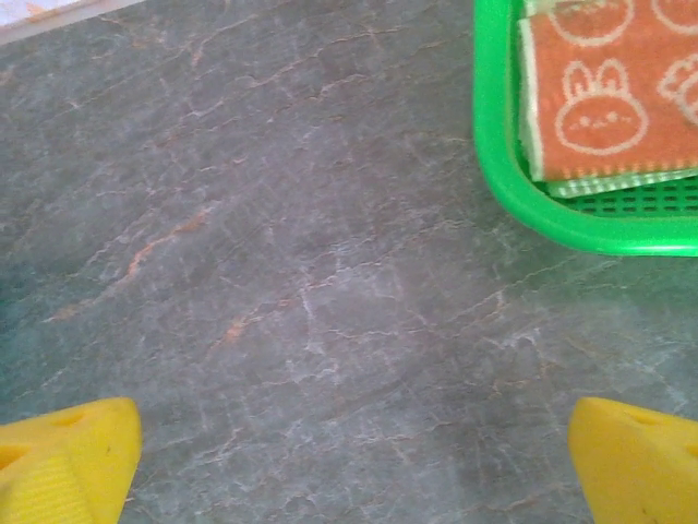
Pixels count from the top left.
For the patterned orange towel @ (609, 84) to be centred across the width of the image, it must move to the left.
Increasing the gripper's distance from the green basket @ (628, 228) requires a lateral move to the left.
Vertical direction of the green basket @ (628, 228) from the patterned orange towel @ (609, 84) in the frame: down
